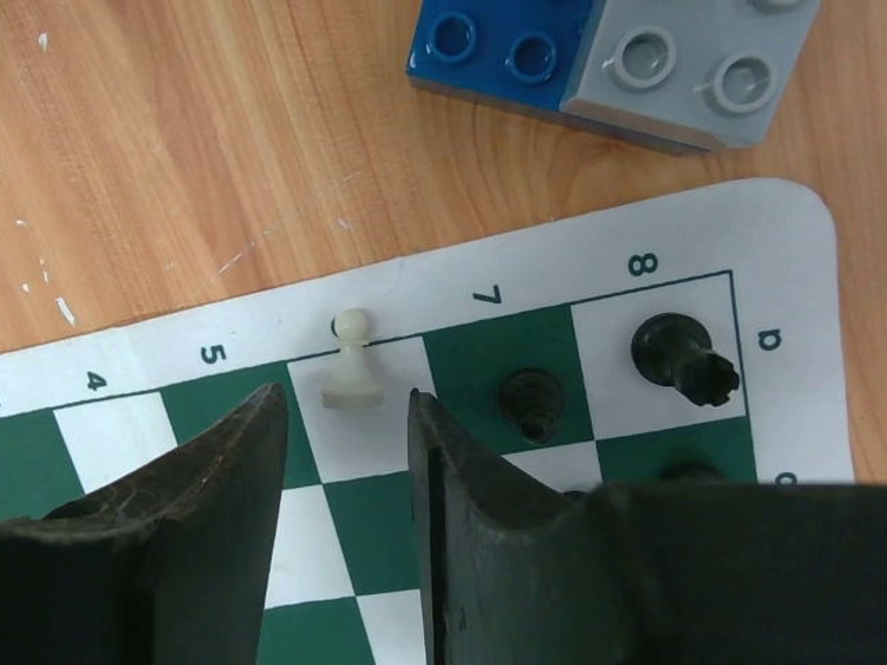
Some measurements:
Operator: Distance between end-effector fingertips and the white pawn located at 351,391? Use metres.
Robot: 0.005
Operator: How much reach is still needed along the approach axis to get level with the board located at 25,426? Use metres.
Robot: 0.009
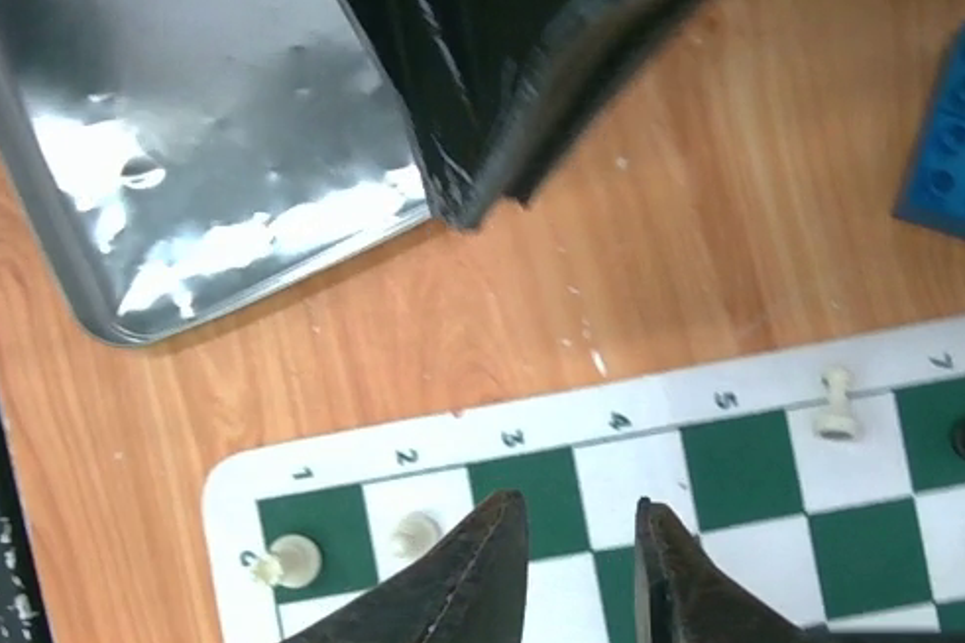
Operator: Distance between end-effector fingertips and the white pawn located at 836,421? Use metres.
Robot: 0.160
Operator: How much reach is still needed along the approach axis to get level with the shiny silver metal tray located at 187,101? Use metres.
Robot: 0.194
